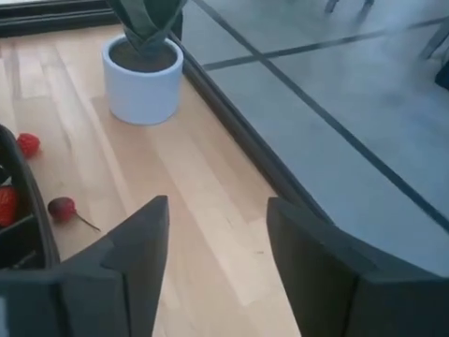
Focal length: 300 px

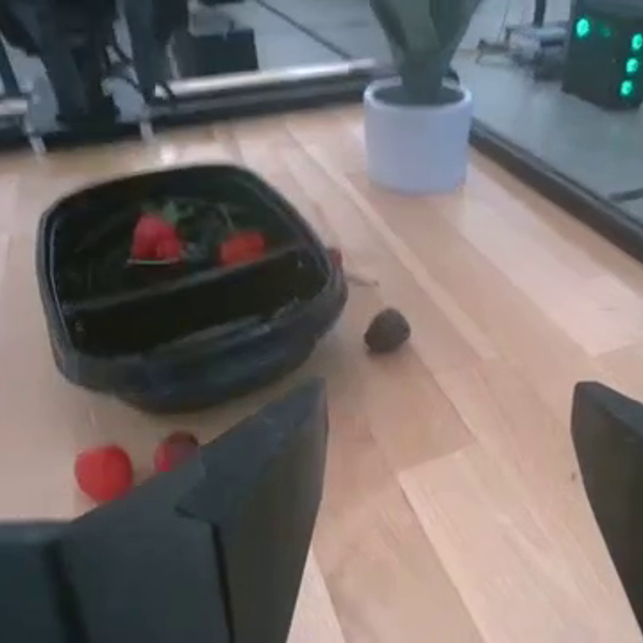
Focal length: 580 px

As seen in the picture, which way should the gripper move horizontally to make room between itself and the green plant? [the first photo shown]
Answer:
Right
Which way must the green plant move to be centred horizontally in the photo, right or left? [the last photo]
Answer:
Left
